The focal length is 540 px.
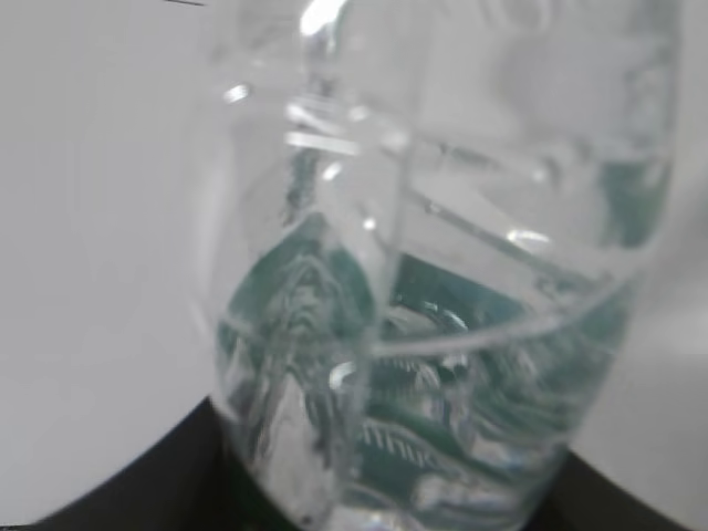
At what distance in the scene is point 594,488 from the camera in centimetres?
7.5

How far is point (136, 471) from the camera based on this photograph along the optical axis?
77 mm

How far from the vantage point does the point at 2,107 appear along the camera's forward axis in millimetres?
271

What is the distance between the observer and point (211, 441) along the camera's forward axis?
0.085 metres

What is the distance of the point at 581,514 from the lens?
6.9 cm

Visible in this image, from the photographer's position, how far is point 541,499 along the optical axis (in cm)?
7.3

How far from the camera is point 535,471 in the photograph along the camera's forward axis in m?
0.079

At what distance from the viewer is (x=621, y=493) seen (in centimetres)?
7.5
